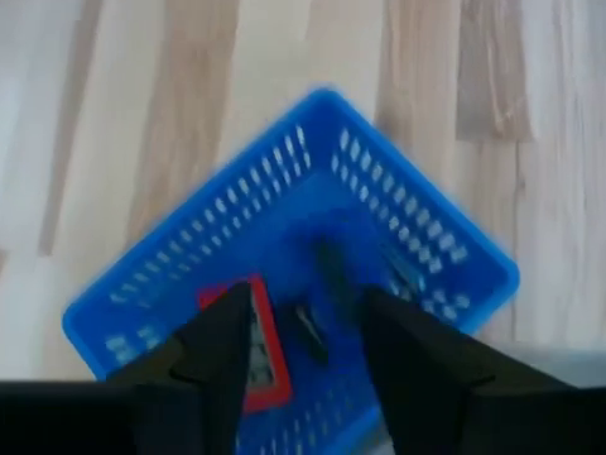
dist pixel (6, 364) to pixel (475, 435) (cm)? Approximately 25.3 cm.
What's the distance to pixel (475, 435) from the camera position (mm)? Approximately 59 mm.
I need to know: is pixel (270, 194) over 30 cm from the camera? No.
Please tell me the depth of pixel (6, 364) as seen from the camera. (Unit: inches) Approximately 8.5 in.
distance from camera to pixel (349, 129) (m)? Approximately 0.183 m.
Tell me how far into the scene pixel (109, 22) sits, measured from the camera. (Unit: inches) Approximately 10.0 in.
